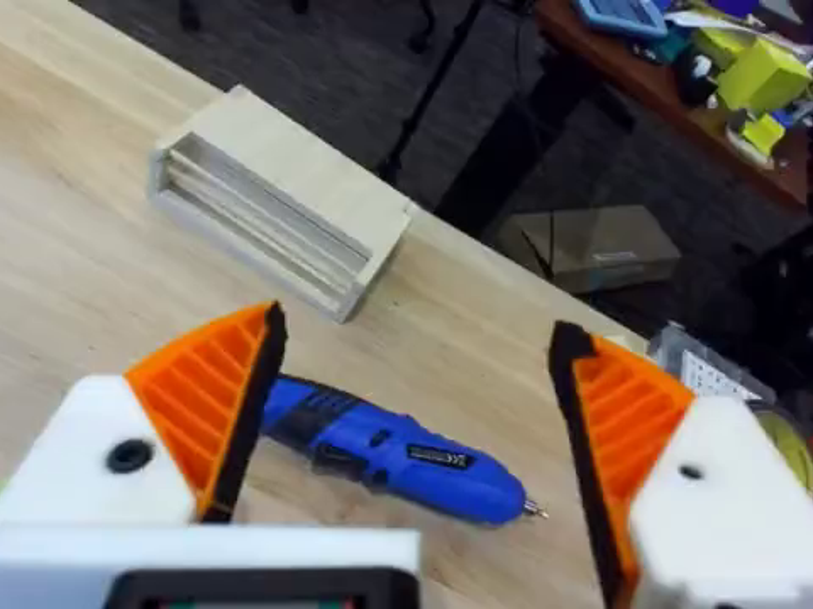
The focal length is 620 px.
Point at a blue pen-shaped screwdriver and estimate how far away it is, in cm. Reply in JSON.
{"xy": [392, 449], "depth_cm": 40.2}
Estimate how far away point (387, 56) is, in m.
2.31
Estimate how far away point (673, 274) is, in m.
2.28
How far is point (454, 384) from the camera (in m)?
0.50
